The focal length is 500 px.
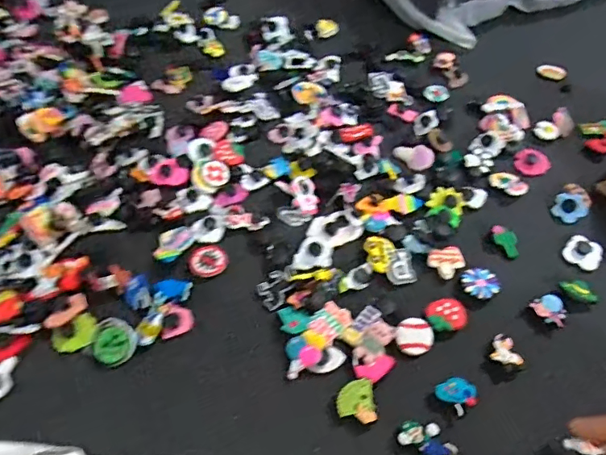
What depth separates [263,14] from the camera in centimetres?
57.8

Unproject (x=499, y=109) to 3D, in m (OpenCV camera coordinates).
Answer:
(0.181, -0.109, 0.445)

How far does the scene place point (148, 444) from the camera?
290 mm

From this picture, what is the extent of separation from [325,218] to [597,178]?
8.96 inches

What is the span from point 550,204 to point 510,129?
0.079 m

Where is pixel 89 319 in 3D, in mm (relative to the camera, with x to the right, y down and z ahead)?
(-145, 63, 350)

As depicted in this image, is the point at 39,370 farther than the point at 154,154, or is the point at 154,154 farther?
the point at 154,154

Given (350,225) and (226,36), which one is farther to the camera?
(226,36)

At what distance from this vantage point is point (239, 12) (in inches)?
22.94

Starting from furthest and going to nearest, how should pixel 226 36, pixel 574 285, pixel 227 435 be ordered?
pixel 226 36, pixel 574 285, pixel 227 435

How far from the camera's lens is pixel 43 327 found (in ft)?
1.138

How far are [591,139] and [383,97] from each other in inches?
7.51

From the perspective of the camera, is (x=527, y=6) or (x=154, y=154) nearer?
(x=154, y=154)

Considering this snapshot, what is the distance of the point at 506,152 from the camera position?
0.416m

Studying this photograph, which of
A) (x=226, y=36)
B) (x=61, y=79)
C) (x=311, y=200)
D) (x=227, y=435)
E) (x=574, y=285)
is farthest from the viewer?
(x=226, y=36)

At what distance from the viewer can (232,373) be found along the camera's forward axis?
1.050 feet

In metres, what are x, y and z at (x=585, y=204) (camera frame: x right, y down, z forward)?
(0.222, -0.018, 0.374)

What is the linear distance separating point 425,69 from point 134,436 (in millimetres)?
409

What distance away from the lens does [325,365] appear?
0.317 m

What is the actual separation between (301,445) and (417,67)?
374mm

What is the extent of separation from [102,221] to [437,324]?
0.872 feet

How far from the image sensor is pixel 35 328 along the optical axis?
346 millimetres

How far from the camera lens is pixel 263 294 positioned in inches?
13.83
